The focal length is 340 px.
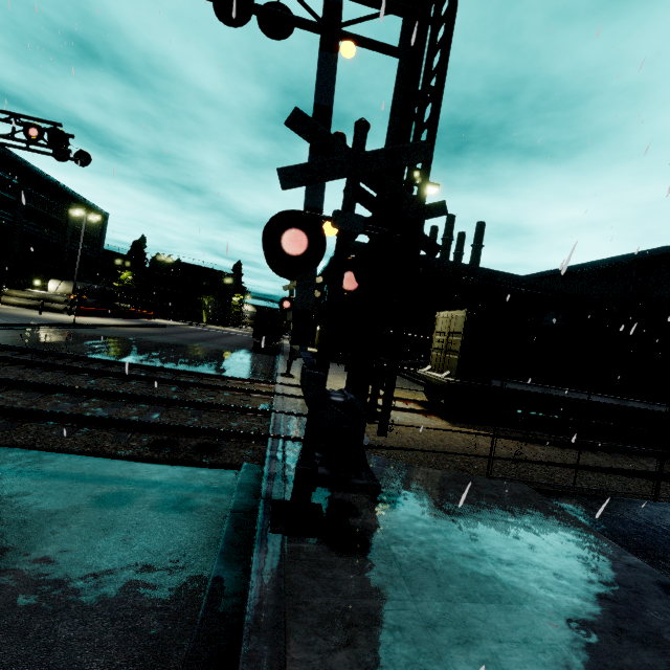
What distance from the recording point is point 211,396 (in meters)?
10.7

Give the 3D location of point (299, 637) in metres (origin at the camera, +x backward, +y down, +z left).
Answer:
(-2.68, 2.42, 0.28)

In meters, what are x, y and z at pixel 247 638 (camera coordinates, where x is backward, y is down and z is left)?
(-2.57, 2.33, 0.67)

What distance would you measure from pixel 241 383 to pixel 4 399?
702 cm

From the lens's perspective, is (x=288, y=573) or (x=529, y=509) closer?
(x=288, y=573)

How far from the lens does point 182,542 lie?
393 cm

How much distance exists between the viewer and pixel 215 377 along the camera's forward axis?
43.2ft

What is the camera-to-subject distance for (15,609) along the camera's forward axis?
9.18 feet

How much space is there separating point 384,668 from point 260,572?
135 centimetres

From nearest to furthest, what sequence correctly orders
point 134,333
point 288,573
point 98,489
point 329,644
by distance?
1. point 329,644
2. point 288,573
3. point 98,489
4. point 134,333

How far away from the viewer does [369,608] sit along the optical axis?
10.1ft

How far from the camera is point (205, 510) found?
4.65m

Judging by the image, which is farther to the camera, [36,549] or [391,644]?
[36,549]

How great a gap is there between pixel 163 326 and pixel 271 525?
149ft

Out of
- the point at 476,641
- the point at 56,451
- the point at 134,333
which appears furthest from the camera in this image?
the point at 134,333

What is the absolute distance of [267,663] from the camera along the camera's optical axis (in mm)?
2410

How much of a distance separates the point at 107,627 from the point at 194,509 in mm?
1855

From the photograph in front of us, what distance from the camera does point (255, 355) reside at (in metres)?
26.6

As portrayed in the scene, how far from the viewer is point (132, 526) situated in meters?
4.07

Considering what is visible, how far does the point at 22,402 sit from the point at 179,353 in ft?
43.5

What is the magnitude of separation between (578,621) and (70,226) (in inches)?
2223

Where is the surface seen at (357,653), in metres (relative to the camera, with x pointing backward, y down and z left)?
(-2.62, 2.49, -0.18)

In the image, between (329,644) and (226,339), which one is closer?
(329,644)
